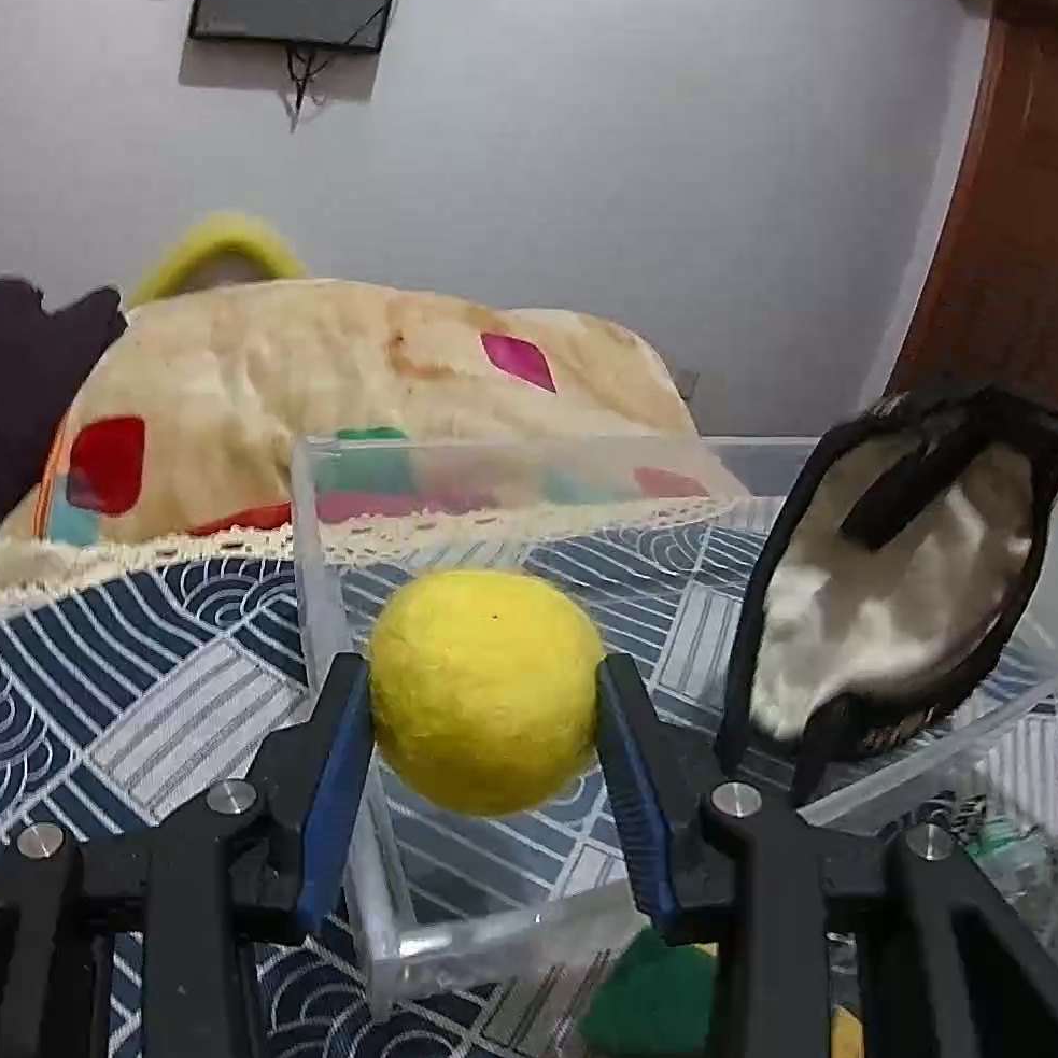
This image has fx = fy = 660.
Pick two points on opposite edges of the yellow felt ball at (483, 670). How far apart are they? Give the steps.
Physical size ~ 4.7 cm
Opposite edges: (469, 815), (493, 569)
Size in pixels = sqrt((493 - 469)**2 + (815 - 569)**2) = 247 px
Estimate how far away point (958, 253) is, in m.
1.698
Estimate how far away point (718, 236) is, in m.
1.636
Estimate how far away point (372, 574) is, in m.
0.257
